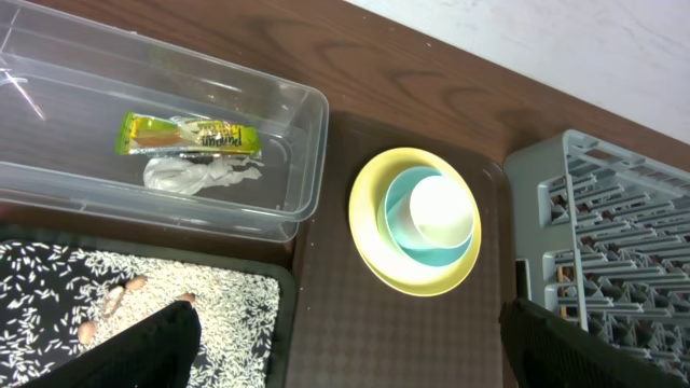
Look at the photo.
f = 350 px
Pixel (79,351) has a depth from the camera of 0.297 metres.
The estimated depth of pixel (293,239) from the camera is 0.395 metres.
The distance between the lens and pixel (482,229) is 0.489 metres.
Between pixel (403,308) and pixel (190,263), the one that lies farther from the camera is pixel (403,308).
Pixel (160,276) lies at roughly 0.334 metres from the camera.
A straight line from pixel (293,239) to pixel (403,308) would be 0.154 metres long.
